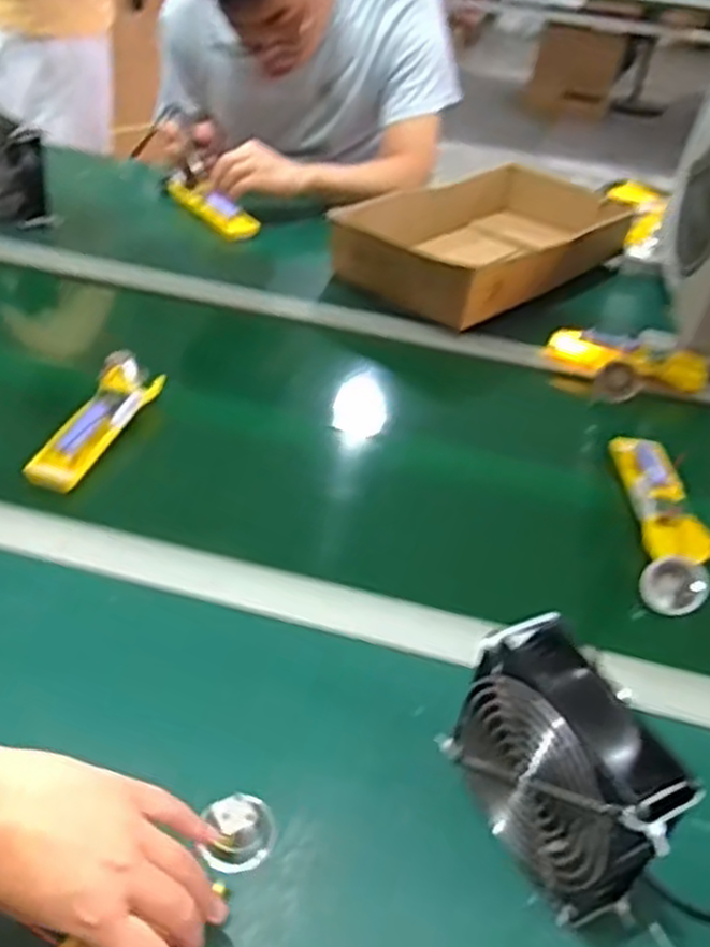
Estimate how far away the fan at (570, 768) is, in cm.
46.9
